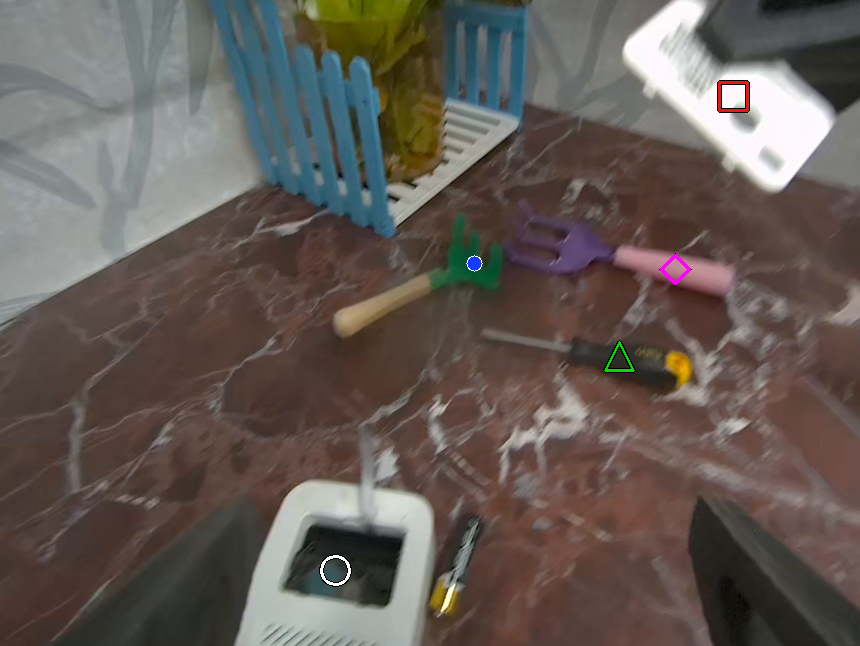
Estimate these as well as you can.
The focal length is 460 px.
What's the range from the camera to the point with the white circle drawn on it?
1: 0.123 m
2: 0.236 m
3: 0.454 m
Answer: 2
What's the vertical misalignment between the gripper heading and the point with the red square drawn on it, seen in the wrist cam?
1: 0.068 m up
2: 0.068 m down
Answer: 1
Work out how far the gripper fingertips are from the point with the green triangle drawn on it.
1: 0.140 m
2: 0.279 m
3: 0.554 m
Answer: 2
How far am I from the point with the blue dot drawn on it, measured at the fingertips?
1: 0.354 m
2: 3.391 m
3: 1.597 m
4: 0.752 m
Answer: 1
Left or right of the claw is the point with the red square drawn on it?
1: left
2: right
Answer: 2
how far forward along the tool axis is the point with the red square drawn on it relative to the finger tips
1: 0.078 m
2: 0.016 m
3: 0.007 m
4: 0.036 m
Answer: 1
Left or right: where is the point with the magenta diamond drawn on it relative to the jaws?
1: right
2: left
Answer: 1
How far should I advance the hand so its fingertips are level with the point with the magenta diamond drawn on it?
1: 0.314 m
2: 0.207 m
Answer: 1
